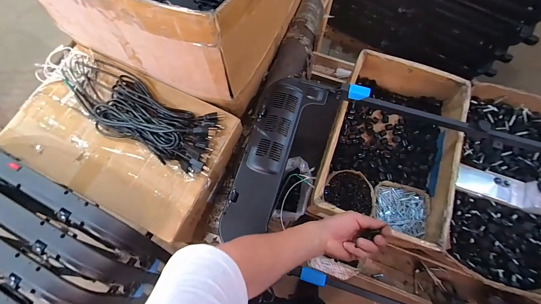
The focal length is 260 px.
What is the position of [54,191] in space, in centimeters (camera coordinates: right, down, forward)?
(-42.5, 7.7, 51.3)

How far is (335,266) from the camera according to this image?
76.0 cm

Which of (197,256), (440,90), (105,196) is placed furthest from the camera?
(440,90)

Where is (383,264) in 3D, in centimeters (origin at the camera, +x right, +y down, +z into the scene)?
(35.8, 35.9, 85.4)

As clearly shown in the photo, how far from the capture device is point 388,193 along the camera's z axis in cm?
80.9

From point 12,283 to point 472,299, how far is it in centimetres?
110.7

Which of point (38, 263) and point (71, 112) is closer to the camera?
point (38, 263)

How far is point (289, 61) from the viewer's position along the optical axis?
0.797 meters

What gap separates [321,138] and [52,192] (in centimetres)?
82.4

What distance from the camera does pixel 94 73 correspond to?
0.716 m

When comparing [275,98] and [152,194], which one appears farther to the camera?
[275,98]

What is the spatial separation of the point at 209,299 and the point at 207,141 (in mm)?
447

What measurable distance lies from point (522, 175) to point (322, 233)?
712 mm

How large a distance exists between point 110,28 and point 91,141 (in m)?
0.283

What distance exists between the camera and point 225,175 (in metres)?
0.725

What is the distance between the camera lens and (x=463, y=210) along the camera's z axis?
795mm

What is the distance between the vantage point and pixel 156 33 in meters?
0.503

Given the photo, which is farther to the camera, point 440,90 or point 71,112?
point 440,90

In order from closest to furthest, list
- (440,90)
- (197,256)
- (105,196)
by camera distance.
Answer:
(197,256)
(105,196)
(440,90)

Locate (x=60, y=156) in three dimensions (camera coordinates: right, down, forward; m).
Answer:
(-0.526, 0.012, 0.650)

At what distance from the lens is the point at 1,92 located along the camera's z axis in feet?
6.191

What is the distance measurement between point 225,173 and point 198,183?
4.44 inches

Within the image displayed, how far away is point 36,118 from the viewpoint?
0.673 metres
